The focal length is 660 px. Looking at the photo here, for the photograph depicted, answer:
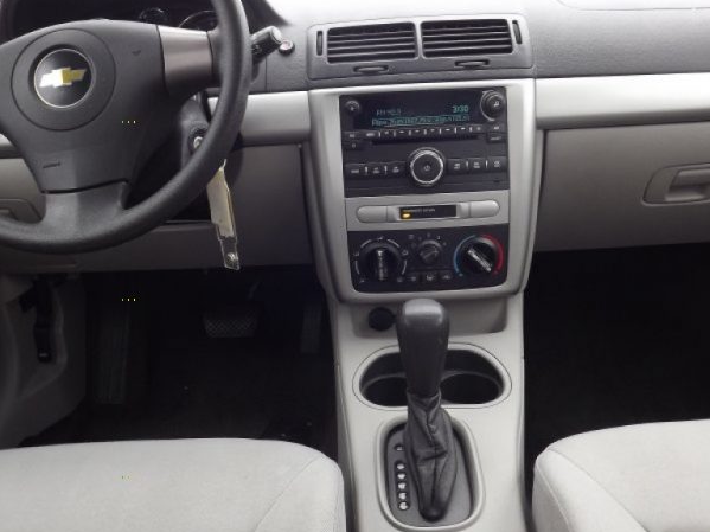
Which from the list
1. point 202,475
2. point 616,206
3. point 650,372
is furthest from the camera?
point 650,372

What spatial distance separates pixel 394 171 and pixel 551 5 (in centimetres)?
49

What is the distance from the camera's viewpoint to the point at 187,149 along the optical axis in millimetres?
1017

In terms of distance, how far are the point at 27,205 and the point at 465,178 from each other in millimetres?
947

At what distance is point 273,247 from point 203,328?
59cm

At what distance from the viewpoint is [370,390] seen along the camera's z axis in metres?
1.41

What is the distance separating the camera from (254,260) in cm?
160

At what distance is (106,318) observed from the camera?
74.4 inches

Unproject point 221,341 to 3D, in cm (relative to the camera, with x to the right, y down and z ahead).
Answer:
(-41, 23, 202)

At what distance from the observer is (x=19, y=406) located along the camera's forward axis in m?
1.69

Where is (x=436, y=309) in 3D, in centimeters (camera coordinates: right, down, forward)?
(13, 7, 106)

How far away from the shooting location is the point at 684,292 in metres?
2.01

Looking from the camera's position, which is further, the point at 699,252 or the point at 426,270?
the point at 699,252

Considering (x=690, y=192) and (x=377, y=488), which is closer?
(x=377, y=488)

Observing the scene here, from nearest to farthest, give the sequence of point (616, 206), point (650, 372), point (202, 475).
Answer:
1. point (202, 475)
2. point (616, 206)
3. point (650, 372)

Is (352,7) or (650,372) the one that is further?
(650,372)

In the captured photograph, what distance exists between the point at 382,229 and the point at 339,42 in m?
0.36

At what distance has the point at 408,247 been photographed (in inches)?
50.4

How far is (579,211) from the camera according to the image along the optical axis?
143 cm

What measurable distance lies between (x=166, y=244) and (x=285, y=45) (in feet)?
1.80

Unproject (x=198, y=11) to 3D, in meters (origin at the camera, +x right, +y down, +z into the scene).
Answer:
(-0.31, -0.51, 1.29)

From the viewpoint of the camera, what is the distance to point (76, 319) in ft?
6.28

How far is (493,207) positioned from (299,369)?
3.02 ft
